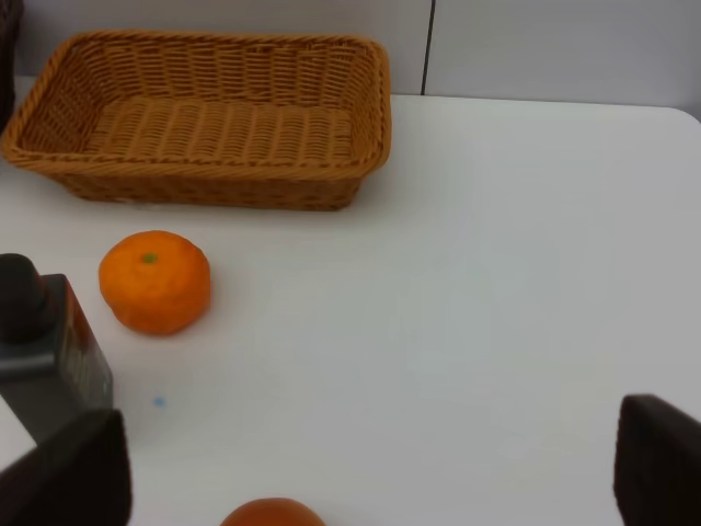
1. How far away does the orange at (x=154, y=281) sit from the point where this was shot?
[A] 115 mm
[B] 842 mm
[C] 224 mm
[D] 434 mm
D
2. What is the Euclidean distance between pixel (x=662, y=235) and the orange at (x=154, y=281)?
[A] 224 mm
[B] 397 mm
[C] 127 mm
B
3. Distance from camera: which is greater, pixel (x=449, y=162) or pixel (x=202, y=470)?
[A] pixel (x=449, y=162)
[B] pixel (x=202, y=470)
A
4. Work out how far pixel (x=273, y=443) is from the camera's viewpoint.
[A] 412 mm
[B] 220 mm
A
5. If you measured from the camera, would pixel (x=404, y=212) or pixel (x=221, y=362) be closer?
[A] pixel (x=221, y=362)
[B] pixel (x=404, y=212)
A
